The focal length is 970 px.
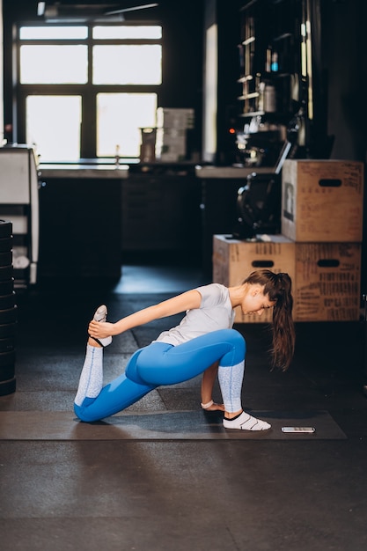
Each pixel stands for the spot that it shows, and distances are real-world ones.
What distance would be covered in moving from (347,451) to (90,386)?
1106 millimetres

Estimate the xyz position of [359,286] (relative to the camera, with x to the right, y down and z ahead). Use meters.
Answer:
(1.26, 0.08, 7.00)

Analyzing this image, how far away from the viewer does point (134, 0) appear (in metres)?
11.5

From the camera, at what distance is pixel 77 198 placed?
914 centimetres

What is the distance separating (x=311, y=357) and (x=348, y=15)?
3374 mm

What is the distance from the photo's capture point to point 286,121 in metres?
9.52

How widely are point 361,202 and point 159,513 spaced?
4.13 metres

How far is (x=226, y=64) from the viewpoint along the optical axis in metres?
12.2

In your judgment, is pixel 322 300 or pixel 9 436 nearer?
pixel 9 436

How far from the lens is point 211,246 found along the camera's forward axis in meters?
9.37

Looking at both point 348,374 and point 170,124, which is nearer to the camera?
point 348,374

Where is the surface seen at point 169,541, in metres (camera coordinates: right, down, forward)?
(-0.04, 0.81, 2.96)

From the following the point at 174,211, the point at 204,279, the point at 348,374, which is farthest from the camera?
the point at 174,211

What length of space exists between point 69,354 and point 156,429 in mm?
1770

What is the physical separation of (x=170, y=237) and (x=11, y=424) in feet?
23.8

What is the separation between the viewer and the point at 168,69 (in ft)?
46.3

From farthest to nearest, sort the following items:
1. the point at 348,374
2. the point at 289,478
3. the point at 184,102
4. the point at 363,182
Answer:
1. the point at 184,102
2. the point at 363,182
3. the point at 348,374
4. the point at 289,478

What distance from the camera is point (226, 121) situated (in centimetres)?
1183

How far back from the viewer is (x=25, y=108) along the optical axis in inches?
565

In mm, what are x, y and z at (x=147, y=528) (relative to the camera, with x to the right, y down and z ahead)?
(-114, 799, 3074)

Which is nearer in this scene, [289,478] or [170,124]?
[289,478]

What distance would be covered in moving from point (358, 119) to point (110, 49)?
736 centimetres

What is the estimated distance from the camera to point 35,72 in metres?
14.4
